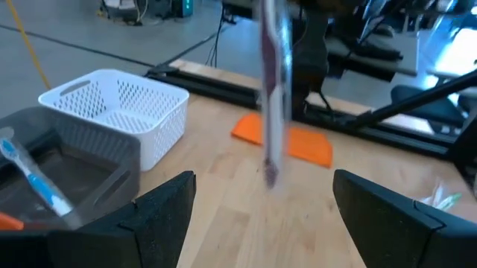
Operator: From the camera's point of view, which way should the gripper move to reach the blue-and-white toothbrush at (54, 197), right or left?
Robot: Left
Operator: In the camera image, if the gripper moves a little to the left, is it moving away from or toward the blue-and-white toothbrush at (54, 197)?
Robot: Toward
